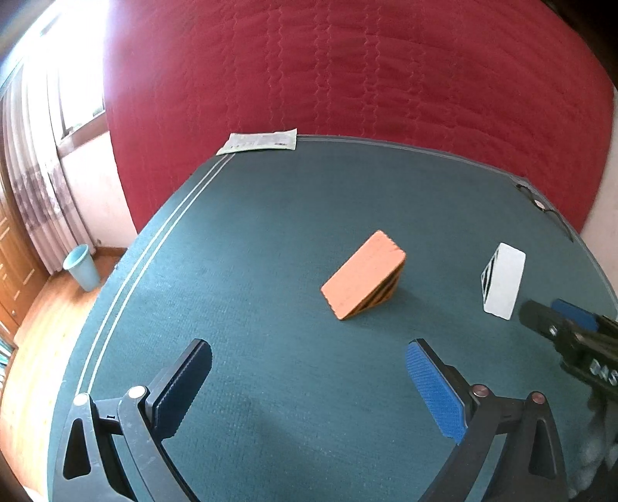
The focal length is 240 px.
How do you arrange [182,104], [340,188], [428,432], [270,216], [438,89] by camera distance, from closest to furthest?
[428,432] < [270,216] < [340,188] < [438,89] < [182,104]

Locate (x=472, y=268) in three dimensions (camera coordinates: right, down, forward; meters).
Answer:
(0.150, -0.002, 0.183)

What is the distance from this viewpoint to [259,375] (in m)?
0.125

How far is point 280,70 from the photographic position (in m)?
0.356

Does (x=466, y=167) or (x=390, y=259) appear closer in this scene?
(x=390, y=259)

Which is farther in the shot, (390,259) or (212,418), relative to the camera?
(390,259)

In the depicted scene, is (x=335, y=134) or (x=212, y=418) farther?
(x=335, y=134)

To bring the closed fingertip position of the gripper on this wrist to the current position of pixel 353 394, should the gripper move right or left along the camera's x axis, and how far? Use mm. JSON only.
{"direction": "right", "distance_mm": 24}

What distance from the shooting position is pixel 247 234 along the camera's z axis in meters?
0.211

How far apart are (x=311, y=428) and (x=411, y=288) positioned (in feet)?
0.395

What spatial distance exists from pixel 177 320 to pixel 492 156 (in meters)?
0.689

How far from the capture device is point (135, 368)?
0.119 m

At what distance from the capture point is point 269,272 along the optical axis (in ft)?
0.589

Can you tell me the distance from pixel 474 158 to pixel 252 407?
0.639 meters

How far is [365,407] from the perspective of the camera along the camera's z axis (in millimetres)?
111

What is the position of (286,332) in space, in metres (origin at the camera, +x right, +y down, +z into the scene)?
(-0.015, 0.039, 0.145)

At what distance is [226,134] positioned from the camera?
0.456 m

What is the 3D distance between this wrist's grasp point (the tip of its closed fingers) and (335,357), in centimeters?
2.2

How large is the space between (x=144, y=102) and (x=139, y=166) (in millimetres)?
194

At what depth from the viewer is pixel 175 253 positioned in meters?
0.194

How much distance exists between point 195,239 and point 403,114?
47.7 cm

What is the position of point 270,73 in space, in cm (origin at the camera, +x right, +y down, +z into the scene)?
(-8.3, -40.9, 36.1)

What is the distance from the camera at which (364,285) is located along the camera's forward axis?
144 mm

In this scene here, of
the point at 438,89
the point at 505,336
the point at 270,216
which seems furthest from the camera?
the point at 438,89

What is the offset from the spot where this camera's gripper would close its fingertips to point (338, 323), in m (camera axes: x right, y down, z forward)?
(0.018, -0.001, 0.019)

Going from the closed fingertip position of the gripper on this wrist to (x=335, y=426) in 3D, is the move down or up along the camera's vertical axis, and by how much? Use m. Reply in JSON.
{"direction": "down", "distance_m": 0.047}

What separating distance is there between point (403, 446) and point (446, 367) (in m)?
0.057
